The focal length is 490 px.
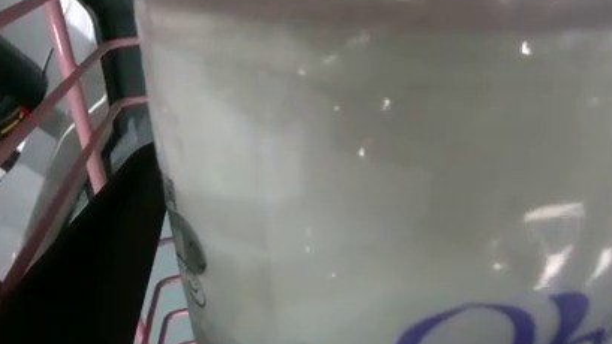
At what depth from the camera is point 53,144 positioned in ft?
1.800

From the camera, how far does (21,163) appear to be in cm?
57.6

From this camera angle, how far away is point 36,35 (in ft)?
1.699

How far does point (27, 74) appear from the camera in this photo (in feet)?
1.753

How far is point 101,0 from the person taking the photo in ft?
1.878

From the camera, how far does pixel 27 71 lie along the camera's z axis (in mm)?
532
